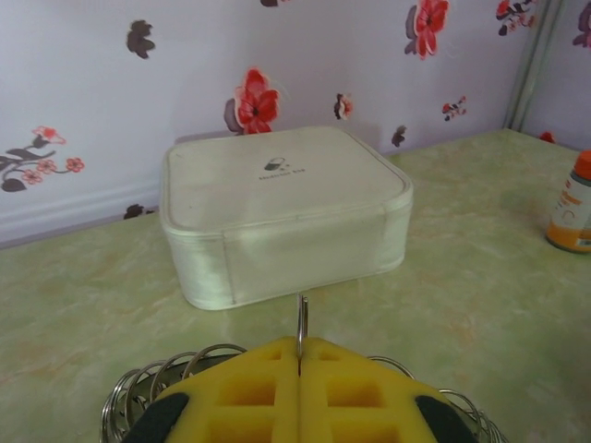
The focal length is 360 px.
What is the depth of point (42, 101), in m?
0.42
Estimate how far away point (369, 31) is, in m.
0.56
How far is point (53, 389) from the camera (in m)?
0.29
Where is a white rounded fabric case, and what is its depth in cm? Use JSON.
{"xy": [273, 214], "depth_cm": 33.4}
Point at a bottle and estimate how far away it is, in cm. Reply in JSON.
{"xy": [569, 228], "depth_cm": 40.9}
